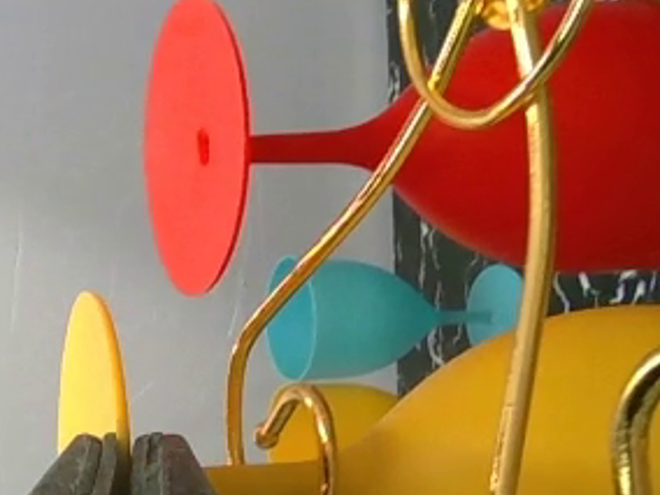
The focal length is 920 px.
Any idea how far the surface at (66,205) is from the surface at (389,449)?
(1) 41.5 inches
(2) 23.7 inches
(2) 23.7 inches
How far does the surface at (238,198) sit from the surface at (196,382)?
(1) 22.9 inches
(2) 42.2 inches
(1) 22.9 inches
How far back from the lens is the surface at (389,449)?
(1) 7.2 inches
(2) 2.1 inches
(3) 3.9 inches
(1) 7.2 inches
